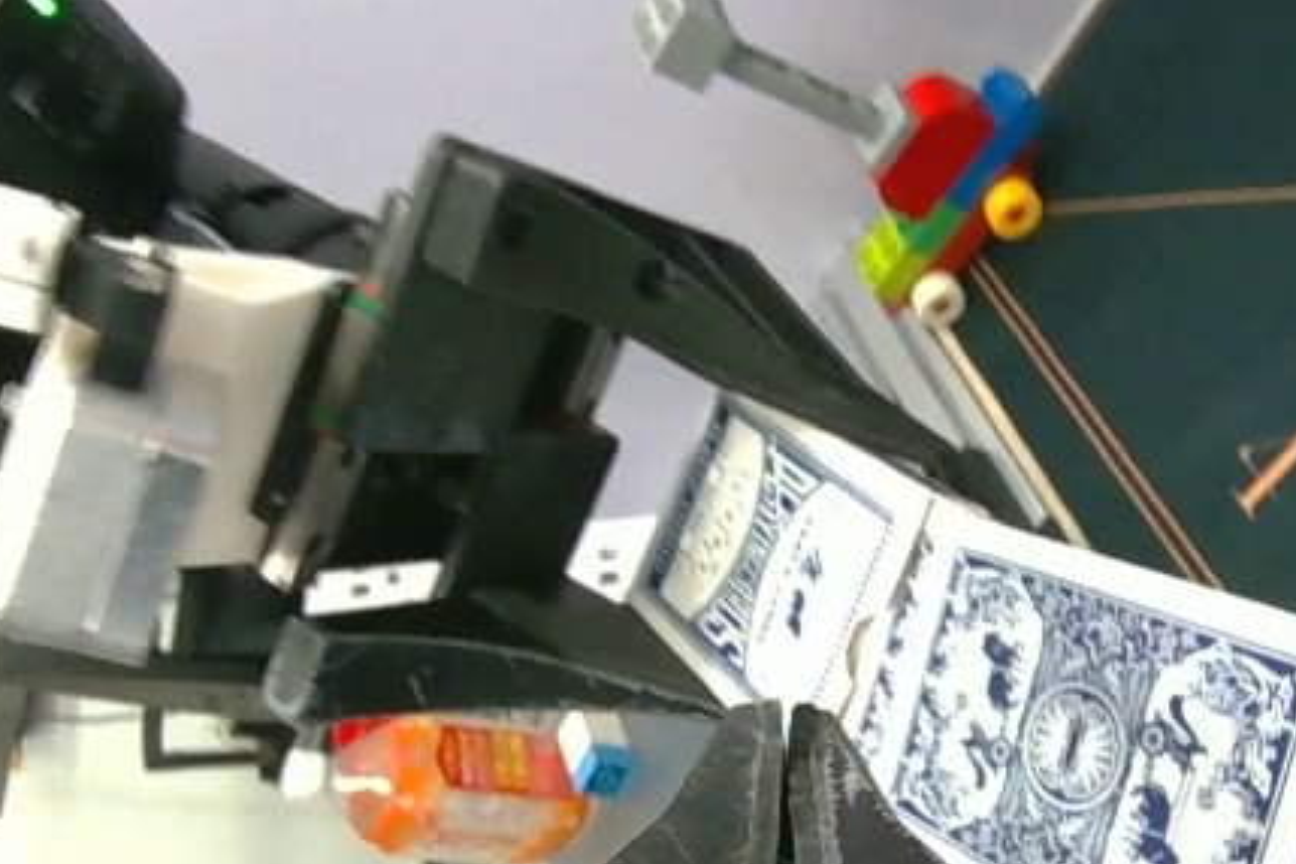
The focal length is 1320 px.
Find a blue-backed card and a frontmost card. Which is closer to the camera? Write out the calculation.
Blue-backed card: pixel (1119, 708), depth ≈ 20.9 cm
Frontmost card: pixel (789, 521), depth ≈ 28.4 cm
Compare the depths: 20.9 < 28.4
Closer to the camera: blue-backed card
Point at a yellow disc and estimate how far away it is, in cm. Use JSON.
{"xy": [1013, 203], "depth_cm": 66.1}
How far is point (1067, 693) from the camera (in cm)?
21.8
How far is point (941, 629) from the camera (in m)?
0.25
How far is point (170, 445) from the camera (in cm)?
19.8
